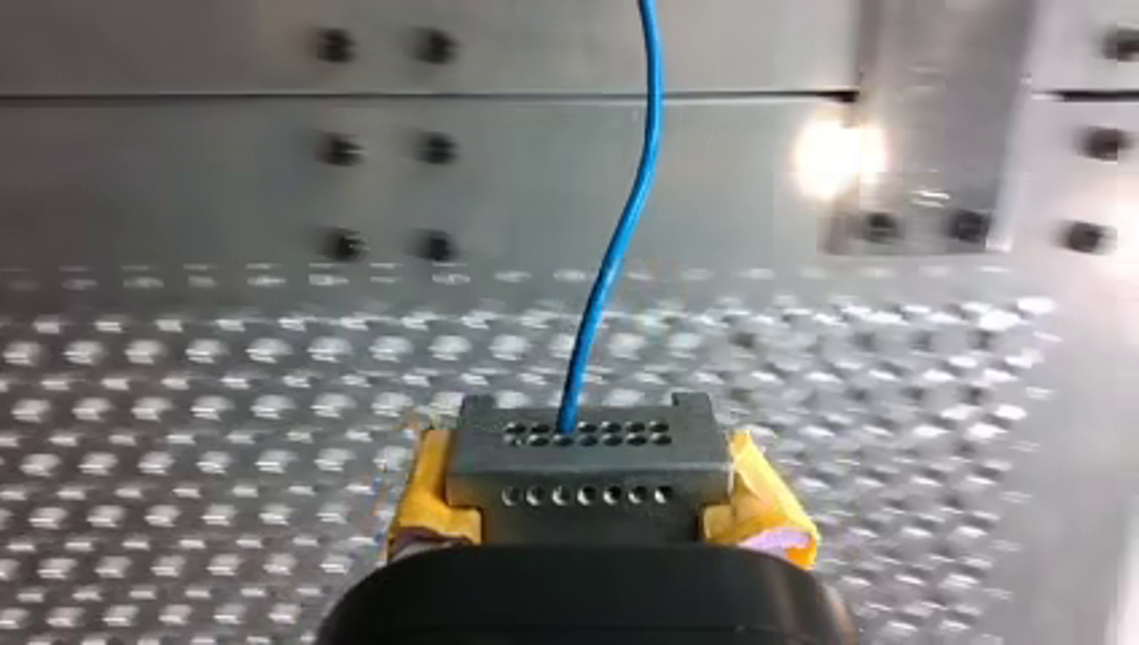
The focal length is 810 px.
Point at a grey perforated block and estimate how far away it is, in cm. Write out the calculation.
Location: (613, 482)
Edge pixels: (449, 467), (729, 467)
Apparent size = 729 - 449 = 280 px
Actual size: about 4.1 cm
Distance = focal length * actual size / apparent size = 810 * 4.1 / 280 = 11.9 cm
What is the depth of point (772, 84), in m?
0.25
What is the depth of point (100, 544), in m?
0.29
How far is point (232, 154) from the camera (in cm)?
25.4
